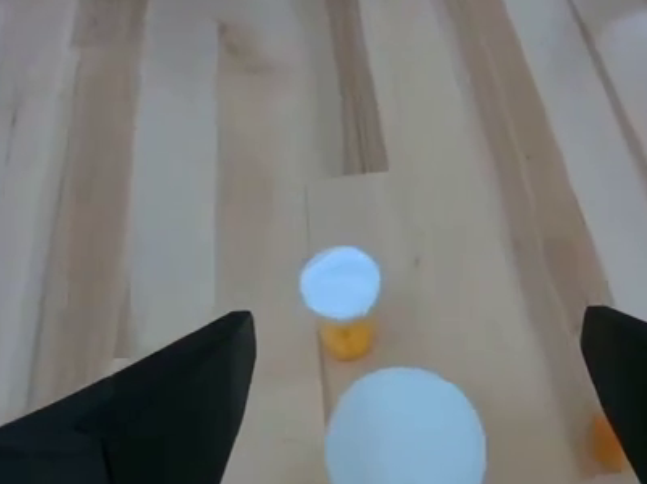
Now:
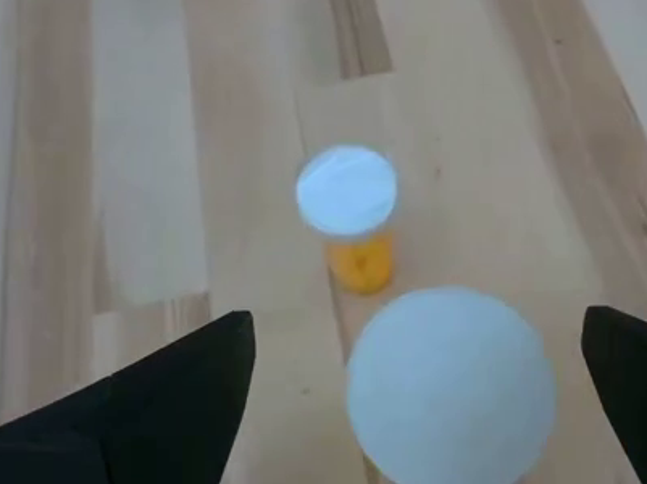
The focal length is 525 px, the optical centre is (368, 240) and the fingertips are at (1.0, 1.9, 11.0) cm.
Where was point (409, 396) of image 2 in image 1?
[372, 450]
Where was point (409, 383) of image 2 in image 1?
[373, 440]
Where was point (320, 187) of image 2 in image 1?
[320, 279]
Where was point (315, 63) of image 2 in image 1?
[322, 159]
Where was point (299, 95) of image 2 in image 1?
[307, 187]
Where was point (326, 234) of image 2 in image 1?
[320, 316]
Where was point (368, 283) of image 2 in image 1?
[350, 351]
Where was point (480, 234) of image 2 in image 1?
[449, 319]
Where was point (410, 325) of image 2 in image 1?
[378, 395]
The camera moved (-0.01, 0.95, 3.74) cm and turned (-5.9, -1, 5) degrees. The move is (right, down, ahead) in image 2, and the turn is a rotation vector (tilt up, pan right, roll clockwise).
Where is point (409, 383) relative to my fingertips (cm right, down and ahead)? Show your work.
Match in image 1: (373, 440)
Lens distortion: small, but the point shifts too little to triangulate reliably
Depth by eye ≈ 11.2 cm
Right of the camera = (x - centre x) × depth / focal length = (409 - 368) × 11.2 / 525 = 0.9 cm
Down from the camera = (y - centre y) × depth / focal length = (383 - 240) × 11.2 / 525 = 3.1 cm
From the fingertips = (right, down, depth) - fingertips = (0.9, 3.1, 11.2) - (1.0, 1.9, 11.0) = (-0.1, 1.2, 0.2) cm
Between the fingers? maybe
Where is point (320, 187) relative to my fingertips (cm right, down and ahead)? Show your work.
Match in image 1: (320, 279)
Lens distortion: small
With the camera's turn undone = (320, 279) rotated by (5.9, 1, -5) degrees = (331, 229)
Shift in y = 229 - 187 = 42 px
Pixels from centre = 229 - 240 = -11 px
Depth = (focal length × move down - pixels from centre × move ahead) / shift = (525 × 0.95 - (-11) × 3.74) / 42 = (498.75 - (-41.14)) / 42 = 539.89 / 42 = 12.9 cm
Right of the camera = (x - centre x) × depth / focal length = (320 - 368) × 12.9 / 525 = -1.2 cm
Down from the camera = (y - centre y) × depth / focal length = (187 - 240) × 12.9 / 525 = -1.3 cm
From the fingertips = (right, down, depth) - fingertips = (-1.2, -1.3, 12.9) - (1.0, 1.9, 11.0) = (-2.2, -3.2, 1.9) cm
Between the fingers? no
